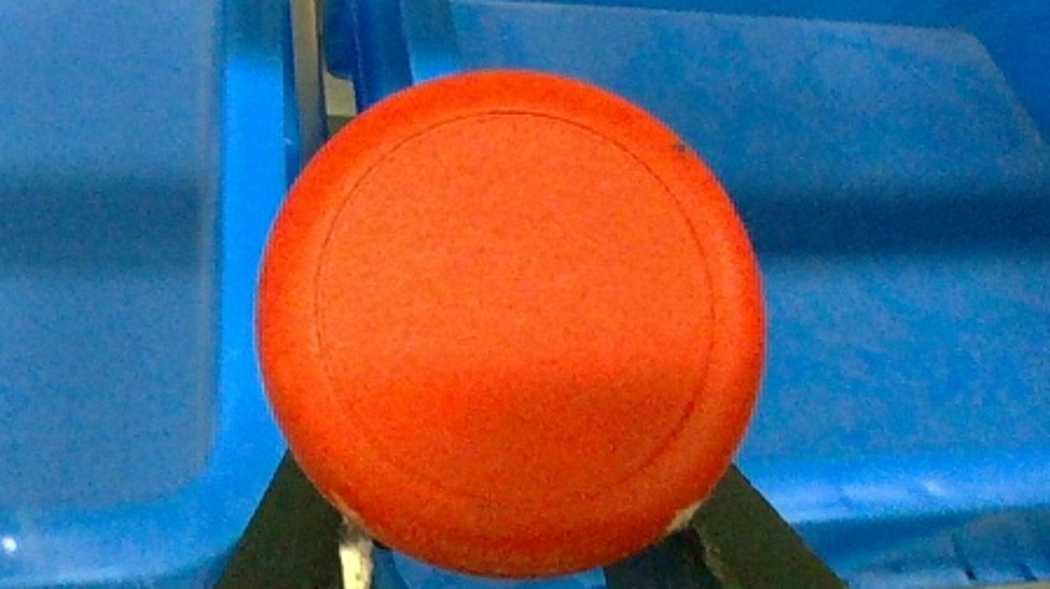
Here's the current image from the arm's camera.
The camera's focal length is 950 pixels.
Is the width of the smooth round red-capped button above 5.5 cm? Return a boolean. false
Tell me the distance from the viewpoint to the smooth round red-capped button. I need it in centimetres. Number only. 6.6
